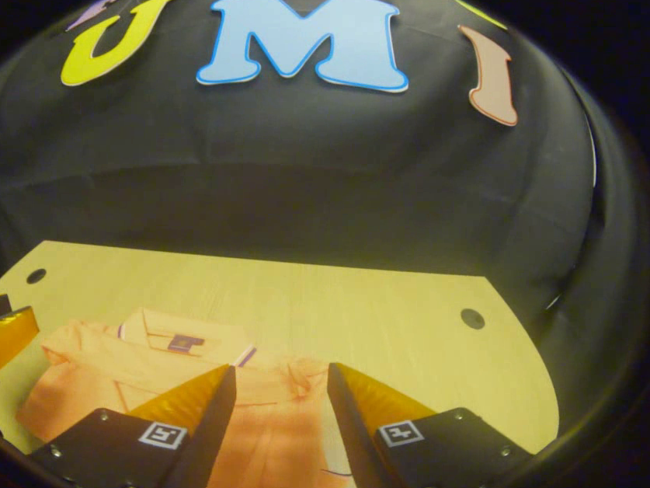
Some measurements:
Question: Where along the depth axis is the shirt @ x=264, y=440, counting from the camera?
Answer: About 15.0 centimetres

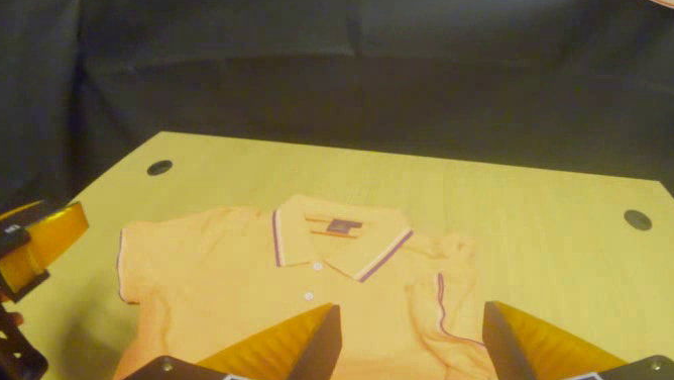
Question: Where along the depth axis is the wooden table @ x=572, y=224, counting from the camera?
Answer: About 35.7 centimetres

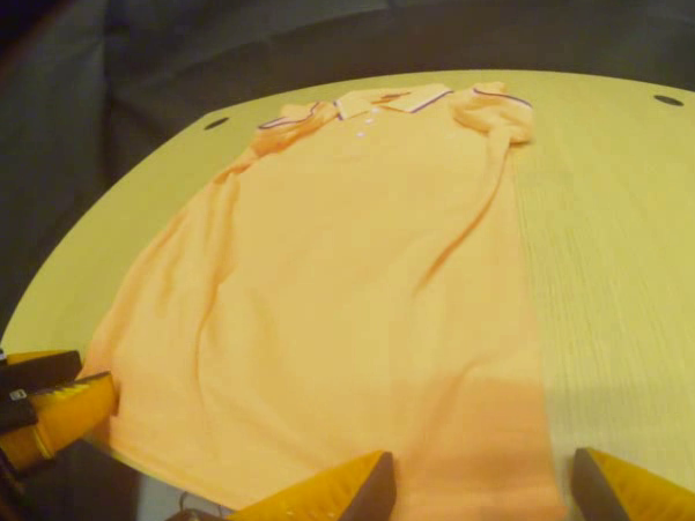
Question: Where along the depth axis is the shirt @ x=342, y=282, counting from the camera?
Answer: About 23.4 centimetres

